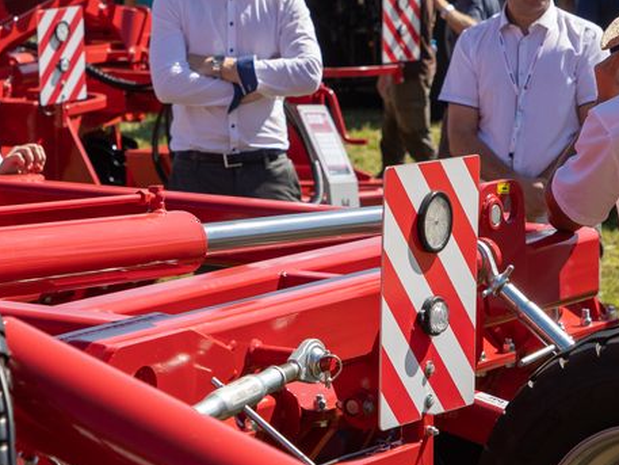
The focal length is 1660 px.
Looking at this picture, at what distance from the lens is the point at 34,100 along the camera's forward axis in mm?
7709

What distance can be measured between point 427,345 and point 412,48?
658 centimetres

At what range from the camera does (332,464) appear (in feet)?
9.89

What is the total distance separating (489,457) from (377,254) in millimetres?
697

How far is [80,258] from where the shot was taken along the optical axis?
2.98 m

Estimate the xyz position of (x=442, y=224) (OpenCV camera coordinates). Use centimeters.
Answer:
(25, -2, 311)

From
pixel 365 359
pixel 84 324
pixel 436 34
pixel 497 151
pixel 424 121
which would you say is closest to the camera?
pixel 84 324

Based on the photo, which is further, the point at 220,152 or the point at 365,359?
the point at 220,152

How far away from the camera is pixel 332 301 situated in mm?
3203

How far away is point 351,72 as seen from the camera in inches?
387

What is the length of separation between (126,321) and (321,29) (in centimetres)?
1133

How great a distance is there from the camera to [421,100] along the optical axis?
9.79m

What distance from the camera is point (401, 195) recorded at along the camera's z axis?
2995mm

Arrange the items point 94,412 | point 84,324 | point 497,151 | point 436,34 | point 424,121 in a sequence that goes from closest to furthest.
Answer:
1. point 94,412
2. point 84,324
3. point 497,151
4. point 424,121
5. point 436,34

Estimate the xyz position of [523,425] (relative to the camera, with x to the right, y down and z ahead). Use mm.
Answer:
(386, 346, 3048)

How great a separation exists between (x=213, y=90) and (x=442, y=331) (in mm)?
2463

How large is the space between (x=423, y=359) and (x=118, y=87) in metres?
5.36

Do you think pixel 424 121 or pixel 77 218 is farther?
pixel 424 121

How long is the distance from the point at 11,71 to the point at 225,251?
183 inches

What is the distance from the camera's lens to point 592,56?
17.3 ft

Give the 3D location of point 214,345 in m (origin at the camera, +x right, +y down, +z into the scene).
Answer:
(-0.16, 0.19, 2.83)

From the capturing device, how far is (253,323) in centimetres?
299

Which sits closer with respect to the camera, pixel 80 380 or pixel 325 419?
pixel 80 380
